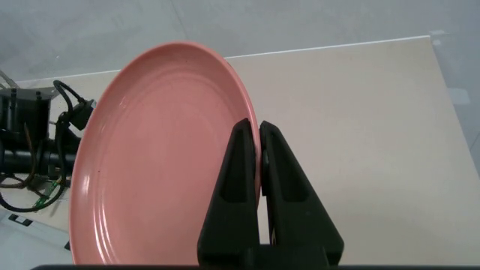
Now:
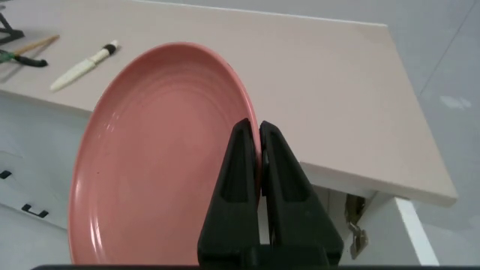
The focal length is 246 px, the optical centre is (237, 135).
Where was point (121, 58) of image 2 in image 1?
hidden
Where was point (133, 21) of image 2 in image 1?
hidden
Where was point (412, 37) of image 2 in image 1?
[471, 38]
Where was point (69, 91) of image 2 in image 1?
hidden
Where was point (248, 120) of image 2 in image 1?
on the gripper
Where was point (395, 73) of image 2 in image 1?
[441, 135]
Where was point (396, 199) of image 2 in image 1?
out of view
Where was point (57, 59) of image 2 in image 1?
hidden
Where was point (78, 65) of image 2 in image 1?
hidden
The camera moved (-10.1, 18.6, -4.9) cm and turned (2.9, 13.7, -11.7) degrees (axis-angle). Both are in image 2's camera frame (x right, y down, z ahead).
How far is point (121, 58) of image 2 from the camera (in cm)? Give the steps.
Same point in image 1: hidden, so can't triangulate
Estimated depth ≈ 49.1 cm
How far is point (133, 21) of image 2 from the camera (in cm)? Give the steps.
Same point in image 1: hidden, so can't triangulate
Estimated depth ≈ 69.9 cm
